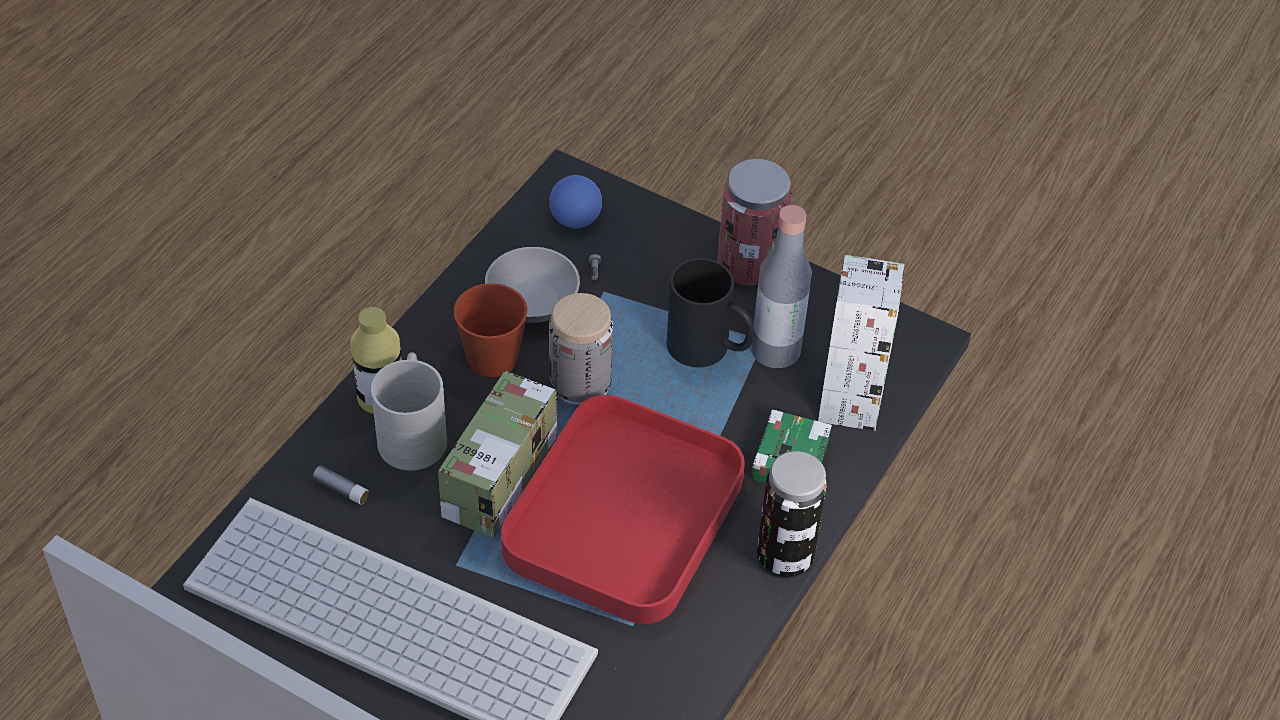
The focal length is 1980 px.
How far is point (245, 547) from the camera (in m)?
2.15
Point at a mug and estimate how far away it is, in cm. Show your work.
Location: (703, 313)
Edges: (679, 265), (720, 359)
Apparent size = sqrt((720 - 679)^2 + (359 - 265)^2) = 103 px
Real size ≈ 12.4 cm
Distance = focal length * real size / apparent size = 1980 * 12.4 / 103 = 238.4 cm
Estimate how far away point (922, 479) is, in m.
3.18
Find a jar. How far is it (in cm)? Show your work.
Location: (580, 348)
Edges: (581, 293), (581, 403)
Apparent size = 403 - 293 = 110 px
Real size ≈ 13.3 cm
Distance = focal length * real size / apparent size = 1980 * 13.3 / 110 = 239.4 cm
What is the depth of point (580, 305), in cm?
225.0
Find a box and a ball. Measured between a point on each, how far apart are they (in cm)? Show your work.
Box: pixel (861, 341), depth ≈ 219.1 cm
Ball: pixel (575, 201), depth ≈ 245.3 cm
Gap across the image ≈ 37.0 cm
Depth gap = 245.3 - 219.1 = 26.2 cm
Straight-line distance = sqrt(gap across the image^2 + depth gap^2) = sqrt(37.0^2 + 26.2^2) = 45.3 cm
